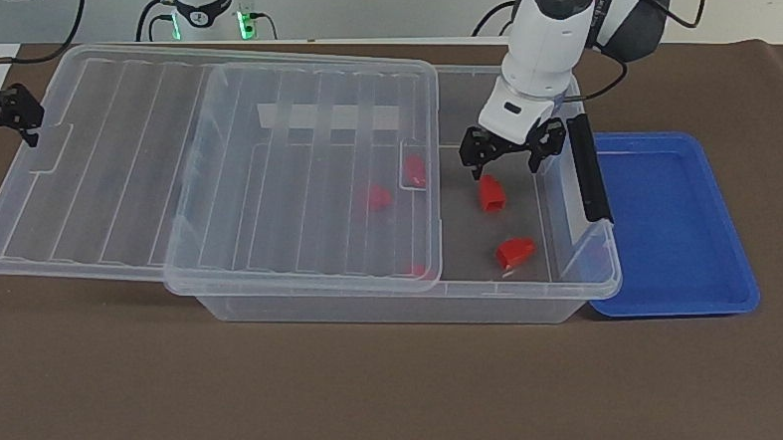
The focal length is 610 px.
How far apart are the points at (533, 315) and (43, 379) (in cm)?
70.4
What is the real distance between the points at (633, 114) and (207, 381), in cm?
86.2
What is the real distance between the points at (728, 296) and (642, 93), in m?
0.42
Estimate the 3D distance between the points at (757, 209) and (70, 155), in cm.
108.0
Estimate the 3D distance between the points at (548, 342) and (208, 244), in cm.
50.3
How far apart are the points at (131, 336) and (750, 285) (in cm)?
92.2
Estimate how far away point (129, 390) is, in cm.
84.3
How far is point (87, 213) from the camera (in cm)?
78.3
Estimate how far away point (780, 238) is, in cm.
100.4
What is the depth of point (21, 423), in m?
0.81
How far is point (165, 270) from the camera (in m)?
0.76
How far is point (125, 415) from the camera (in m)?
0.82
